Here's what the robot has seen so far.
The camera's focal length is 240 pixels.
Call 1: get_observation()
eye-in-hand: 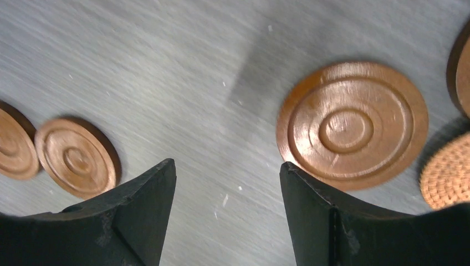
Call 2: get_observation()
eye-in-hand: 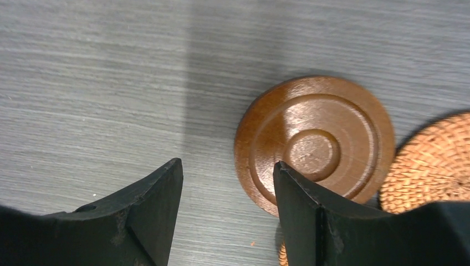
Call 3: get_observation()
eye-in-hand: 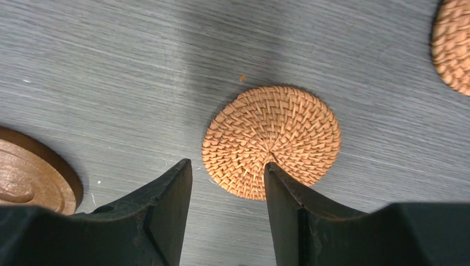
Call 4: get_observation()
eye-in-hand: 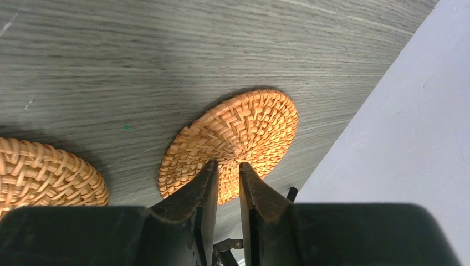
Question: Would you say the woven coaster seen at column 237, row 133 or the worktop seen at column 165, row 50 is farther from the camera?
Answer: the woven coaster

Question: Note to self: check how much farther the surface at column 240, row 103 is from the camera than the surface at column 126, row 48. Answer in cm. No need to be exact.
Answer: 4 cm

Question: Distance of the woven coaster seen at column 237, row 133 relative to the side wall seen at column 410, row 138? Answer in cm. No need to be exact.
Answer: 23 cm

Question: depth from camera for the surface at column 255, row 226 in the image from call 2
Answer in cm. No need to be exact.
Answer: 20 cm

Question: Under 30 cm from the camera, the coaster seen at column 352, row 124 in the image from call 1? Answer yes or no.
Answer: yes

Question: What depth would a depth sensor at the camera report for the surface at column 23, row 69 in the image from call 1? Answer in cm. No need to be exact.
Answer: 25 cm

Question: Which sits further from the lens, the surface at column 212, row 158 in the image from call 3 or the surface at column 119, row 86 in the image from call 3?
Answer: the surface at column 212, row 158 in the image from call 3

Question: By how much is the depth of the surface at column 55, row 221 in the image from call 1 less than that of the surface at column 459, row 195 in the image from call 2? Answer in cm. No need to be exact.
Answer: 13 cm

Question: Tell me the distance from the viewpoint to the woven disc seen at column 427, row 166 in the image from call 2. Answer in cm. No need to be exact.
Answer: 17 cm

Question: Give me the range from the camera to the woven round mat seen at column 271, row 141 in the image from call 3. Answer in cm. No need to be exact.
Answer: 16 cm

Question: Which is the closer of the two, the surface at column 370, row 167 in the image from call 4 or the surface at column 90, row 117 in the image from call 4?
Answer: the surface at column 90, row 117 in the image from call 4

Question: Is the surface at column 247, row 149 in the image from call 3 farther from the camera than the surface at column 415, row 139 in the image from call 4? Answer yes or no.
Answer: no

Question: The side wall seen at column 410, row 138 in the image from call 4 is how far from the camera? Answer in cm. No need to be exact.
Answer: 26 cm

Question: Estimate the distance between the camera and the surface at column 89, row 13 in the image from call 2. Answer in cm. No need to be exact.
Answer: 15 cm

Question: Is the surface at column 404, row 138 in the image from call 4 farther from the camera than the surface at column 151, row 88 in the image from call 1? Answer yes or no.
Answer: yes

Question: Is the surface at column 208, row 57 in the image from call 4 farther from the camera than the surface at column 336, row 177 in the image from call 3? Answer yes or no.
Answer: no

